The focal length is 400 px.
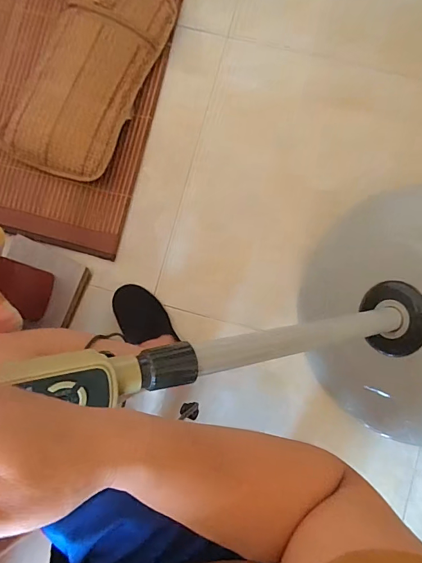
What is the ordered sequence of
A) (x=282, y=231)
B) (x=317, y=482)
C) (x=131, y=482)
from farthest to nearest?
1. (x=282, y=231)
2. (x=317, y=482)
3. (x=131, y=482)

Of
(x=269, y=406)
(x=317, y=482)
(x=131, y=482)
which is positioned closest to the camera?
(x=131, y=482)

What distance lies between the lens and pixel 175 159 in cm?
88.5

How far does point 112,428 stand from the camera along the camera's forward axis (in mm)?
202

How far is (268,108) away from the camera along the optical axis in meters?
0.867

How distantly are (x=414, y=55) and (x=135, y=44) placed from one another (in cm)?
68.3

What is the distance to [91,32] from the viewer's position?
0.883m

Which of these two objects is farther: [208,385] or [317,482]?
[208,385]

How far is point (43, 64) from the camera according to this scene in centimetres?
90.1

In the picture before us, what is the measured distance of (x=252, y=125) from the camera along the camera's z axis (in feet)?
2.865

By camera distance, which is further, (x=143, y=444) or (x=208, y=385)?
(x=208, y=385)

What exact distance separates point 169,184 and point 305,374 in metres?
0.487

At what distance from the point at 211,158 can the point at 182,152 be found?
64mm

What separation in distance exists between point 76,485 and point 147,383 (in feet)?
0.700

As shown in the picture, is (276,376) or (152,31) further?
(152,31)

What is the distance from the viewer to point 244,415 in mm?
797

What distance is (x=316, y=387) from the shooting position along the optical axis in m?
0.754

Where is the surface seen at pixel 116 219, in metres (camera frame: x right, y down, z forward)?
(-0.205, -0.132, 0.890)

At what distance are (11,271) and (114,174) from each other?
0.296 metres

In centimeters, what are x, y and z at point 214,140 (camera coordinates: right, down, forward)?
(0.8, -29.9, 88.5)

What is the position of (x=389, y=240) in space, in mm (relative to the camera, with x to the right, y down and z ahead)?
(313, -70, 702)

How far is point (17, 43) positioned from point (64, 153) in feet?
0.949

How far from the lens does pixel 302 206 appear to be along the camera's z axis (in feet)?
2.795
